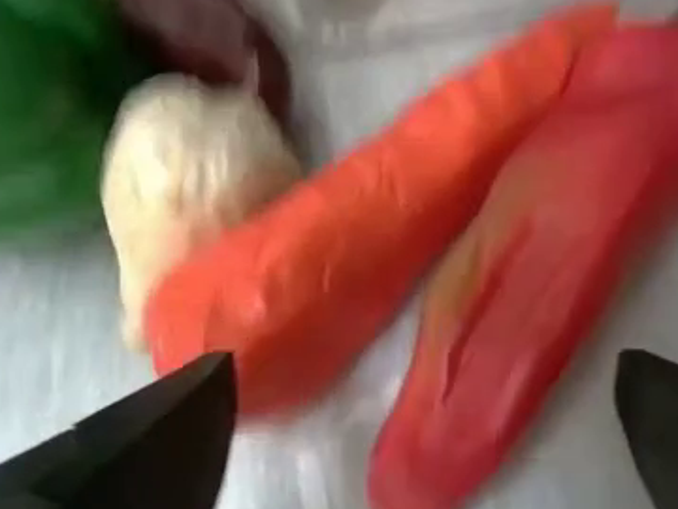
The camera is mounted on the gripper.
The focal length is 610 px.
Quick one: fingertip distance to the carrot at column 364, row 213? Answer in cm. Just the number.
3.8
Quick one: fingertip distance to the red pepper at column 552, row 270? Answer in cm. Just the number.
3.1
